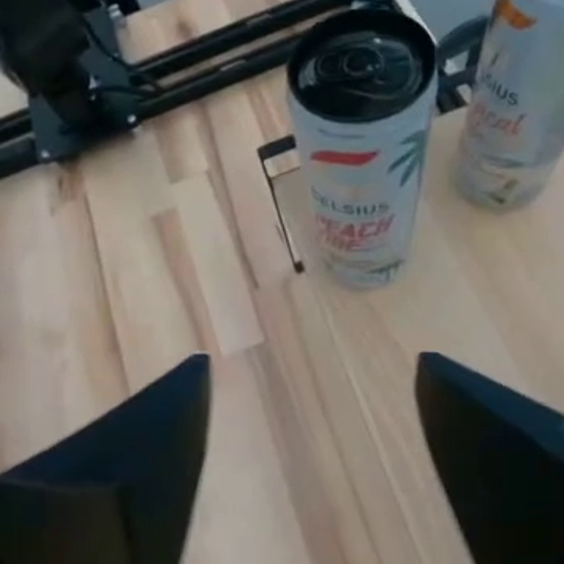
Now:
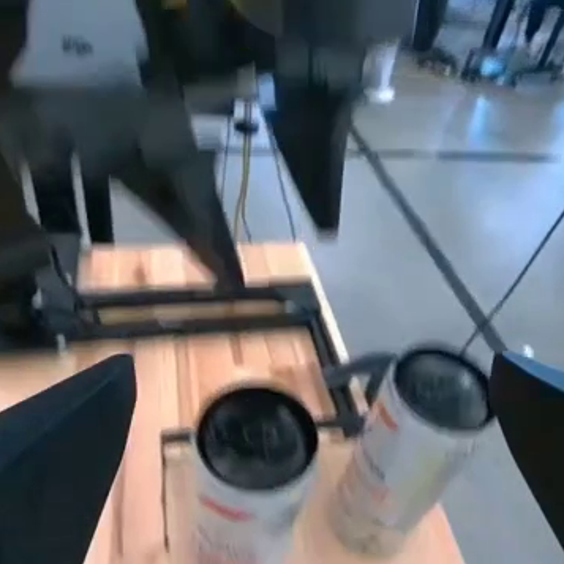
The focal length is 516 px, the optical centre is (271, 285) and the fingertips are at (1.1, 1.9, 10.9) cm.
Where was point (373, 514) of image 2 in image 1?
[506, 156]
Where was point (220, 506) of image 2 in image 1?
[338, 154]
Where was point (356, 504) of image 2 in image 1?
[483, 153]
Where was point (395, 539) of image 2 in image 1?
[538, 177]
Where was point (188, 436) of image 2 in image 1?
[288, 141]
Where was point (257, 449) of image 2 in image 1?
[364, 77]
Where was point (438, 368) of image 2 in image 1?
out of view
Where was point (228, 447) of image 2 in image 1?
[330, 87]
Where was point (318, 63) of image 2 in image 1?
out of view
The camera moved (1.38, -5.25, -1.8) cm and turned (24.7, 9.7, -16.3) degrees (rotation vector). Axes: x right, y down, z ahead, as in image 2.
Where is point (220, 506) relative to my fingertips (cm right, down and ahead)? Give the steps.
Match in image 1: (338, 154)
Lens distortion: small
With the camera's turn undone = (338, 154) rotated by (-24.7, -9.7, 16.3) degrees = (252, 389)
Disparity in y = 389 − 506 = -117 px
Pixels from centre = 389 − 285 = 104 px
Depth = (focal length × move down − pixels from centre × move ahead) / disparity = (516 × (-5.25) − 104 × (-1.8)) / (-117) = (-2709 − (-187.2)) / (-117) = -2521.8 / (-117) = 21.6 cm
Right of the camera = (x − centre x) × depth / focal length = (220 − 271) × 21.6 / 516 = -2.1 cm
Down from the camera = (y − centre y) × depth / focal length = (506 − 285) × 21.6 / 516 = 9.3 cm
From the fingertips = (right, down, depth) − fingertips = (-2.1, 9.3, 21.6) − (1.1, 1.9, 10.9) = (-3.2, 7.4, 10.7) cm
If I closed now, would that point be between the fingertips? no
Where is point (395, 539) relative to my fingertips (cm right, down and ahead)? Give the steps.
Match in image 1: (538, 177)
Lens distortion: small
With the camera's turn undone = (538, 177) rotated by (-24.7, -9.7, 16.3) degrees = (429, 465)
Disparity in y = 465 − 539 = -74 px
Pixels from centre = 465 − 285 = 180 px
Depth = (focal length × move down − pixels from centre × move ahead) / disparity = (516 × (-5.25) − 180 × (-1.8)) / (-74) = (-2709 − (-324)) / (-74) = -2385 / (-74) = 32.2 cm
Right of the camera ≈ 7.9 cm
Down from the camera ≈ 16.1 cm
From the fingertips = (right, down, depth) − fingertips = (7.9, 16.1, 32.2) − (1.1, 1.9, 10.9) = (6.8, 14.2, 21.3) cm
If I closed now, would that point be between the fingertips? no
